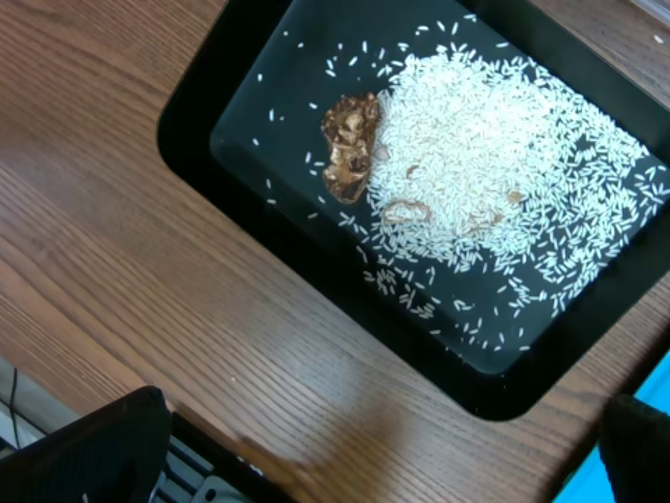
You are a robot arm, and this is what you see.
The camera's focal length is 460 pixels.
fingers -> the brown food scrap at x=352, y=118: lateral, vertical, depth? Roughly is fine.
left 1 inch, then up 1 inch, then forward 7 inches
Relative to the gripper, how far over to the left or right is the black tray at x=494, y=382? Roughly is fine.
right 3 inches
4.1 inches forward along the gripper axis — would that still leave it short of the black tray at x=494, y=382? Reply YES or NO.
YES
